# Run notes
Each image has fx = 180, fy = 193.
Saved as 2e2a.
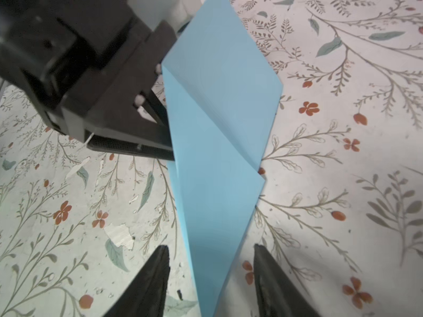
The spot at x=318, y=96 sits 16.6 centimetres from the camera.
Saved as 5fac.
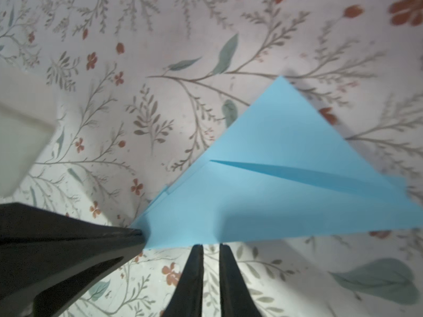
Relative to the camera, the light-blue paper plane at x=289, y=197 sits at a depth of 10.0 centimetres.
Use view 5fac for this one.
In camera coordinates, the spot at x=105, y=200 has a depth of 16.2 centimetres.
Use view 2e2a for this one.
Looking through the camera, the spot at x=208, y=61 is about 11.7 centimetres away.
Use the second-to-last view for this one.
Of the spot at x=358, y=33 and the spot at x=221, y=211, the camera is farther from the spot at x=358, y=33.
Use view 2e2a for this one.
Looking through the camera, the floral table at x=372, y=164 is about 12.7 centimetres away.
